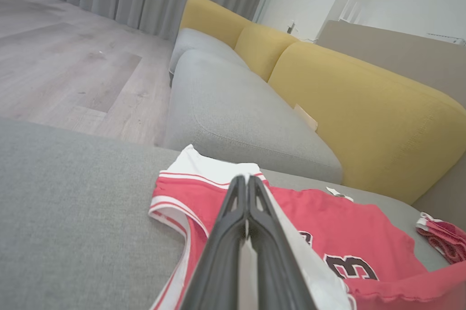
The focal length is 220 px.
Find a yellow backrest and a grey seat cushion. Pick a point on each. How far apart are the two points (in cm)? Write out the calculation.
Yellow backrest: at (395, 128), depth ≈ 68.1 cm
Grey seat cushion: at (232, 118), depth ≈ 62.2 cm
Difference across the image ≈ 50.6 cm
Depth difference = 68.1 - 62.2 = 5.9 cm
Total distance = √(difference across the image² + depth difference²) = √(50.6² + 5.9²) = 50.9 cm
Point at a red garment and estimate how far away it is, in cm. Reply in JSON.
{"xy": [452, 241], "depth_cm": 40.0}
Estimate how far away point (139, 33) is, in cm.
280.8
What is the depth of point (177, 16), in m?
3.019
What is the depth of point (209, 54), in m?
1.305
